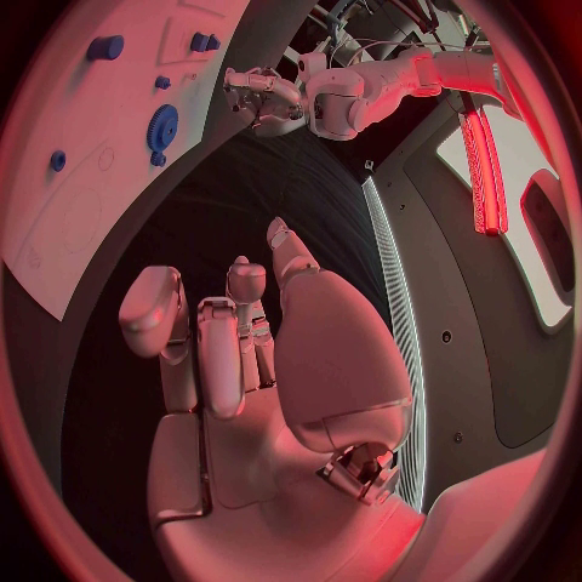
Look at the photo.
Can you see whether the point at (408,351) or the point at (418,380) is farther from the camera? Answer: the point at (408,351)
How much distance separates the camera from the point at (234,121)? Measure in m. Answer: approx. 0.40 m
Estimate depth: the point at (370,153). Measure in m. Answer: approx. 2.19 m
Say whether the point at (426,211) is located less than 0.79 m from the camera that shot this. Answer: no
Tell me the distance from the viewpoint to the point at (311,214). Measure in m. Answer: approx. 1.22 m
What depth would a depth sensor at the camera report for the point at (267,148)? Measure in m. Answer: approx. 1.15 m
